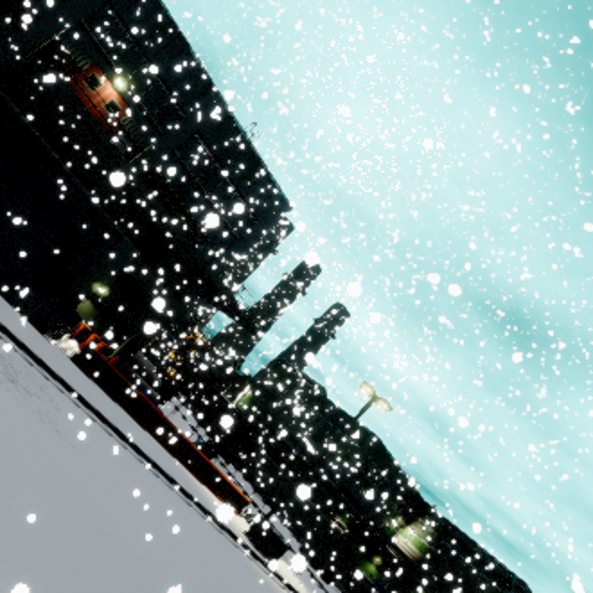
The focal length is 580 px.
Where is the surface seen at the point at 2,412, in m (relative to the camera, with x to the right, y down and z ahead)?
(-6.12, 2.33, 11.95)

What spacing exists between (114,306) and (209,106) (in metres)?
12.5

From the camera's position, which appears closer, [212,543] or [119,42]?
[212,543]

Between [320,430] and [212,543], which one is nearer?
[212,543]

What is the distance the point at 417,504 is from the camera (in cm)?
8350

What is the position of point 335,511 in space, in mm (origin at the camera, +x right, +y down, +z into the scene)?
(4387, 25764, 73985)

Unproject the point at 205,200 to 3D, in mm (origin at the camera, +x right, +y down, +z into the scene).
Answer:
(-5493, -5841, 33417)

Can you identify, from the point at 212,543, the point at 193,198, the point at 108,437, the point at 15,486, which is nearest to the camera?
the point at 15,486

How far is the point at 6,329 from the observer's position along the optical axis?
17.5 metres

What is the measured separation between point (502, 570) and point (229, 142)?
62.9 meters

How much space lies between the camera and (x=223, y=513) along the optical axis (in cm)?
490

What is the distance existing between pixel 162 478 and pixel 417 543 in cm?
6723

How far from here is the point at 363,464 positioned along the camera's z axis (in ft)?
246

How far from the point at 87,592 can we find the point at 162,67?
26943 mm

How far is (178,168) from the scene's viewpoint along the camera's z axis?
3189 centimetres

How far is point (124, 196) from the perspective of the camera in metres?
30.7

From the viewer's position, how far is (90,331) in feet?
102

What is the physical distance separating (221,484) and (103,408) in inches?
418

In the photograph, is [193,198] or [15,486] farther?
[193,198]

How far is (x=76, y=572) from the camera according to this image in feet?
30.0

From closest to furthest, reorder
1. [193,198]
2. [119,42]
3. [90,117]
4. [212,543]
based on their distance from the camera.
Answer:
1. [212,543]
2. [90,117]
3. [119,42]
4. [193,198]

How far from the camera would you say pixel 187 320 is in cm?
3470

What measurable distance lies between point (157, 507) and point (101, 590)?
844cm
